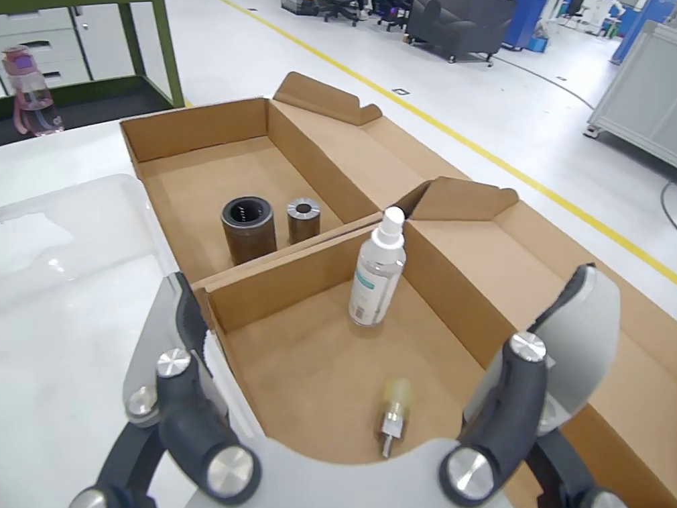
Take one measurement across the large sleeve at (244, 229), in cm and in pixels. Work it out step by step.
True size ≈ 5.0 cm
Edge pixels: (225, 235), (273, 221)
Size in pixels = √((273 - 225)² + (235 - 221)²) = 50 px
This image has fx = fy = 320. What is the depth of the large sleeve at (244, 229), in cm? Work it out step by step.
Depth = focal length × true size / size in pixels = 320 × 5.0 / 50 = 32.0 cm
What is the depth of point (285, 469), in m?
0.058
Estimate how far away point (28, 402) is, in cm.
24.7
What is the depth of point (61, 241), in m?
0.300
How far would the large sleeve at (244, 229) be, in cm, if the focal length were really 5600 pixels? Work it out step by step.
Depth = focal length × true size / size in pixels = 5600 × 5.0 / 50 = 560.0 cm
